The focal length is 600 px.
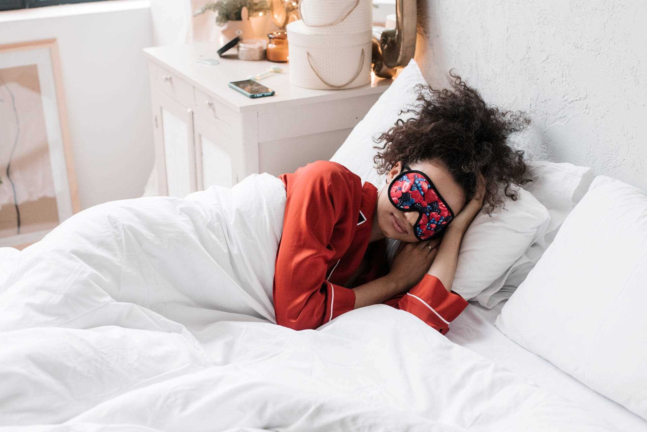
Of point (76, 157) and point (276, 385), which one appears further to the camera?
point (76, 157)

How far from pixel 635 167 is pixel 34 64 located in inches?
91.2

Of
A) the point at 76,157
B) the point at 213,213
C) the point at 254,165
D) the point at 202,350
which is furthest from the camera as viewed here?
the point at 76,157

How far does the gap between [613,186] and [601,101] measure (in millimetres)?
225

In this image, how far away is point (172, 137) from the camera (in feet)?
7.75

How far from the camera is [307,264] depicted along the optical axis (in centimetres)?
121

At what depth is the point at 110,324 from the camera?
3.40ft

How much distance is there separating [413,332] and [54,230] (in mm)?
719

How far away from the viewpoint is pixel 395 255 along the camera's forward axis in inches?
55.7

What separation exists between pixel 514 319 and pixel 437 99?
54cm

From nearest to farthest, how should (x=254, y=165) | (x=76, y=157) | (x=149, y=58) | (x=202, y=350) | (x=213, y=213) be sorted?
(x=202, y=350) < (x=213, y=213) < (x=254, y=165) < (x=149, y=58) < (x=76, y=157)

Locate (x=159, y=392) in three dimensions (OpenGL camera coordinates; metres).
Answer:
(-0.23, -0.25, -0.85)

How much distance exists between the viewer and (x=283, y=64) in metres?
2.13

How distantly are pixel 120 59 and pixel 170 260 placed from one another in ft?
6.13

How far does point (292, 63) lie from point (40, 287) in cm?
112

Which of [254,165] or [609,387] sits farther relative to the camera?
[254,165]

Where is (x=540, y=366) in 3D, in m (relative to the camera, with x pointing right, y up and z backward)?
(0.41, -0.29, -1.14)

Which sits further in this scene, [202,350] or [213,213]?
[213,213]

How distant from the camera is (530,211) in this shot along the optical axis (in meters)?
1.27

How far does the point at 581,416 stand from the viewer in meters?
0.92

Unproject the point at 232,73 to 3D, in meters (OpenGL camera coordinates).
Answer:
(-0.31, 0.48, -2.02)

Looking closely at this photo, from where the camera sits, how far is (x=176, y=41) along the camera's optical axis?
2.64m

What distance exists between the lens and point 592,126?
132cm
